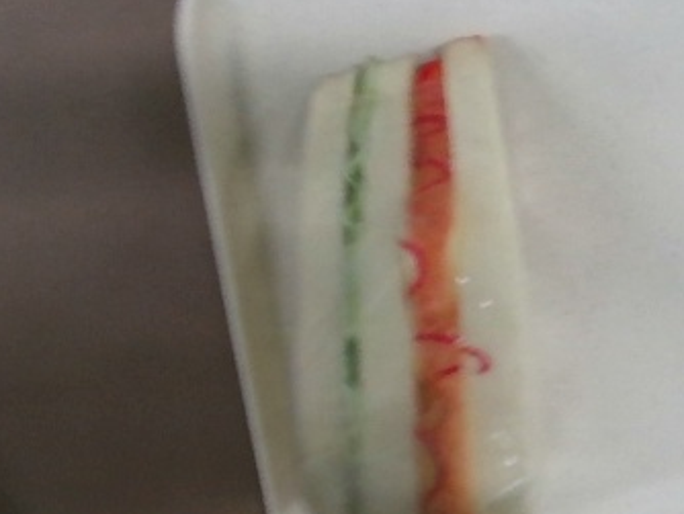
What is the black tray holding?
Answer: The tray is white; it holds a sandwich.
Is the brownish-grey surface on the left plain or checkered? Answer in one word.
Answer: Plain
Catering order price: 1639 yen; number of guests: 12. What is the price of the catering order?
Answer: The catering order costs 1639 yen.
what depth is the point at (590, 469) at
(Unit: metres) Roughly is fine.
Answer: 0.25 meters
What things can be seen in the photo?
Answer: A wrapped layered sandwich, a white tray and a brownish-grey surface are in view.
